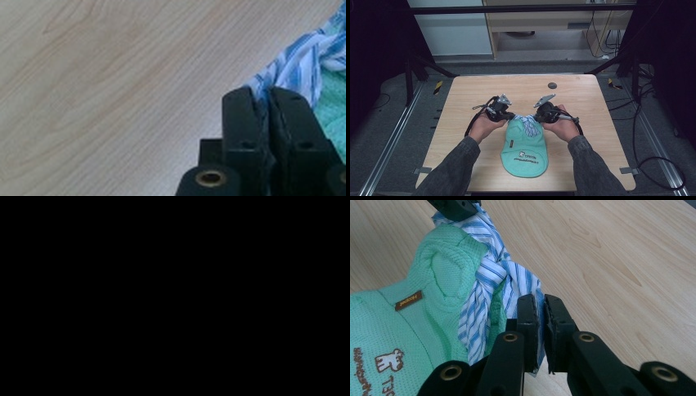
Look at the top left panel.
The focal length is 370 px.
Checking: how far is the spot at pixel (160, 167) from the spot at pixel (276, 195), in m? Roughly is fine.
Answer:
Approximately 0.11 m.
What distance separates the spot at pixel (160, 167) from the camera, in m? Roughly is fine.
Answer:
That's 0.19 m.
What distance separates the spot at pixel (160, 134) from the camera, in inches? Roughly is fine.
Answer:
Its depth is about 8 in.
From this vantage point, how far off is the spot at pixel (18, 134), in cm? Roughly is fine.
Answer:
It's 21 cm away.
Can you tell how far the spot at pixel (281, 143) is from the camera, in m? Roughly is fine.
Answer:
0.08 m, roughly.
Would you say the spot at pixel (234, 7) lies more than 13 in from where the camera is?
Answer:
No
